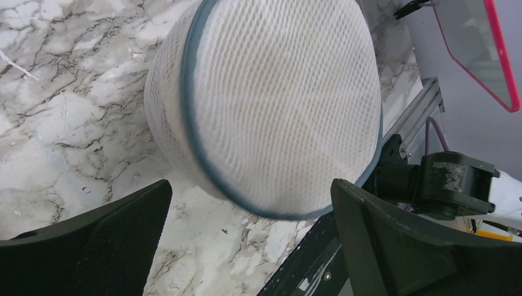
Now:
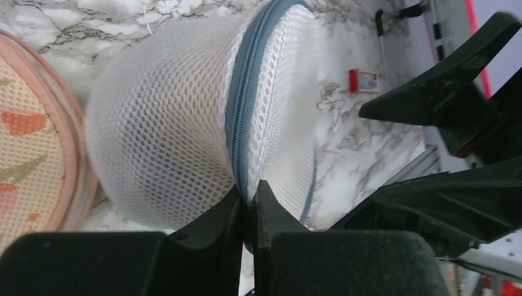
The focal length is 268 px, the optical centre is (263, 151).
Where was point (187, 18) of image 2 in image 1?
[62, 24]
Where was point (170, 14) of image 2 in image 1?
[31, 26]
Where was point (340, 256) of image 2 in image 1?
on the gripper
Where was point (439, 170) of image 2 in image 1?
[441, 104]
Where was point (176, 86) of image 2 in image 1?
out of view
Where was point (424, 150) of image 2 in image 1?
[422, 87]
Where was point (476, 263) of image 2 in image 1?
[490, 221]
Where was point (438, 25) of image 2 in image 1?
out of view
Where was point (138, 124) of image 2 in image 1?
out of view
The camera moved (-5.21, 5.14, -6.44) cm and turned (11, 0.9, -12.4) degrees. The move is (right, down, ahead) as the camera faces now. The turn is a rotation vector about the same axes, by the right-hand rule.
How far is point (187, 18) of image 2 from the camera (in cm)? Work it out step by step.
Match in image 1: (62, 24)
Lens distortion: small
Corrected for the turn = (62, 24) rotated by (-11, -0.9, 12.4) degrees = (97, 44)
Shift in x = 97 - 187 = -90 px
Pixels from centre = 97 - 263 = -166 px
Depth = (focal length * move right - pixels from centre * move ahead) / shift = (268 * (-5.21) - (-166) * (-6.44)) / (-90) = (-1396.28 - 1069.04) / (-90) = -2465.32 / (-90) = 27.4 cm
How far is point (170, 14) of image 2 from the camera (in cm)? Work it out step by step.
Match in image 1: (31, 26)
Lens distortion: small
Corrected for the turn = (31, 26) rotated by (-11, -0.9, 12.4) degrees = (68, 40)
Shift in x = 68 - 170 = -102 px
Pixels from centre = 68 - 263 = -195 px
Depth = (focal length * move right - pixels from centre * move ahead) / shift = (268 * (-5.21) - (-195) * (-6.44)) / (-102) = (-1396.28 - 1255.8) / (-102) = -2652.08 / (-102) = 26.0 cm
